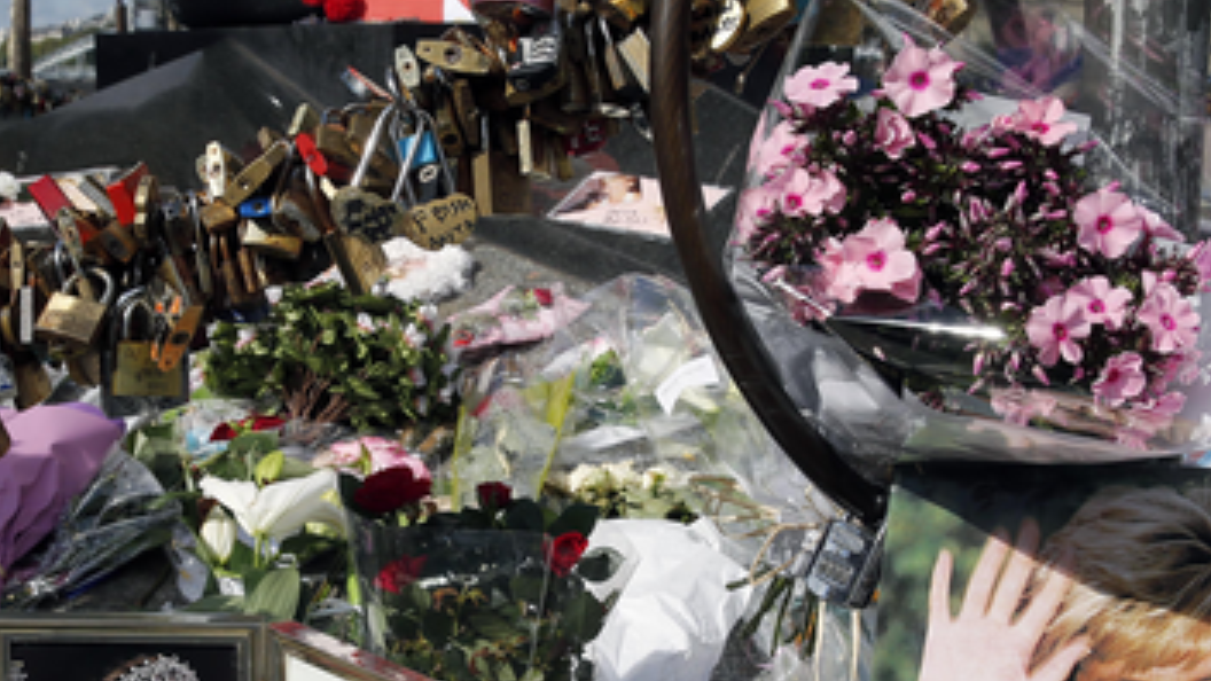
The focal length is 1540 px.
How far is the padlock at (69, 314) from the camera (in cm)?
217.4
